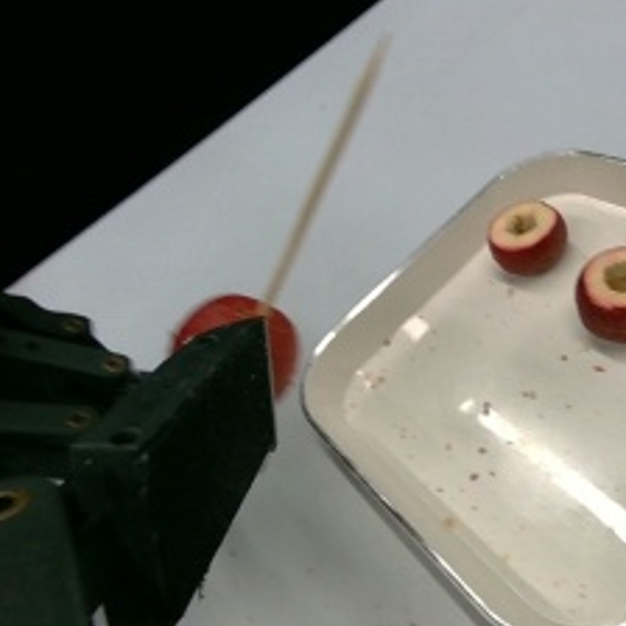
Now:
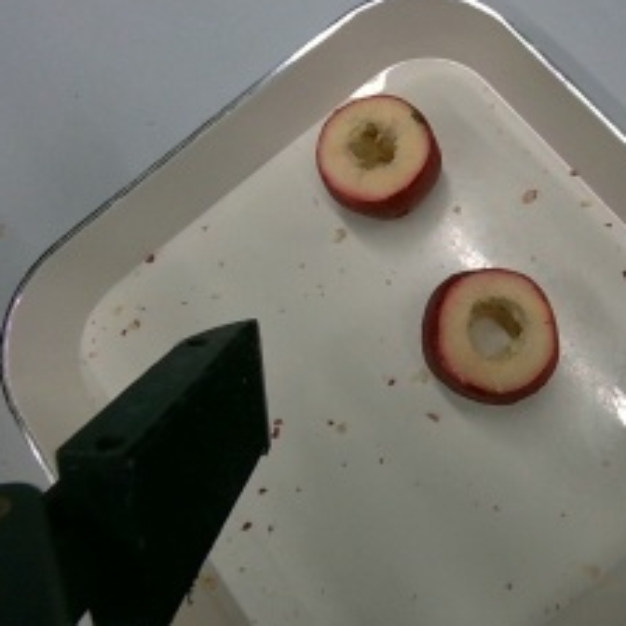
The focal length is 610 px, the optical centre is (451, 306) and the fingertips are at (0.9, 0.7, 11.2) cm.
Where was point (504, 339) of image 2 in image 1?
out of view
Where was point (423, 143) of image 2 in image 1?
[552, 214]
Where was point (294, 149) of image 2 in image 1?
[472, 262]
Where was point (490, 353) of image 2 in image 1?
[623, 288]
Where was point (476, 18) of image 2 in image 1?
[573, 160]
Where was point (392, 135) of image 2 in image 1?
[532, 217]
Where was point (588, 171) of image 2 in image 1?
out of view
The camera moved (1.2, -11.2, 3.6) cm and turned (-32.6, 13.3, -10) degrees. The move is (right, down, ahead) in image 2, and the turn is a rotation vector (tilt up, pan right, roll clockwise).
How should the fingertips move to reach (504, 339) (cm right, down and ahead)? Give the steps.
In image 1: out of view, so can't triangulate
Depth ≈ 13.7 cm
Right of the camera = (x - centre x) × depth / focal length = (504 - 451) × 13.7 / 610 = 1.2 cm
Down from the camera = (y - centre y) × depth / focal length = (339 - 306) × 13.7 / 610 = 0.7 cm
From the fingertips = (right, down, depth) - fingertips = (1.2, 0.7, 13.7) - (0.9, 0.7, 11.2) = (0.3, 0.0, 2.5) cm
Between the fingers? no
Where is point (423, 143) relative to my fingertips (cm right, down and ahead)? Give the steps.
In image 1: (552, 214)
Lens distortion: small
Without the rotation = (552, 214) rotated by (32.6, -13.3, 10) degrees = (470, -207)
Parallax in y = -207 - 143 = -350 px
Pixels from centre = -207 - 306 = -513 px
Depth = (focal length × move down - pixels from centre × move ahead) / parallax = (610 × (-11.2) - (-513) × 3.6) / (-350) = (-6832 - (-1846.8)) / (-350) = -4985.2 / (-350) = 14.2 cm
Right of the camera = (x - centre x) × depth / focal length = (423 - 451) × 14.2 / 610 = -0.7 cm
Down from the camera = (y - centre y) × depth / focal length = (143 - 306) × 14.2 / 610 = -3.8 cm
From the fingertips = (right, down, depth) - fingertips = (-0.7, -3.8, 14.2) - (0.9, 0.7, 11.2) = (-1.6, -4.5, 3.0) cm
Between the fingers? no
